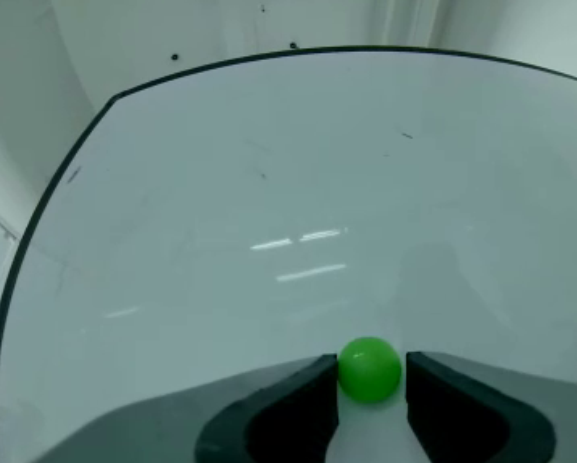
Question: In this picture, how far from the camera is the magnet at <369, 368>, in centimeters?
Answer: 9.4 cm

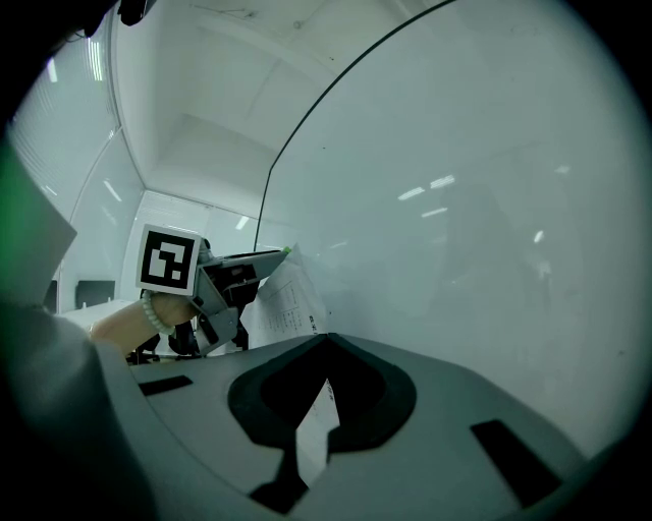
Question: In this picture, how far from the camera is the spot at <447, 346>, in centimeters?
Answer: 6.5 cm

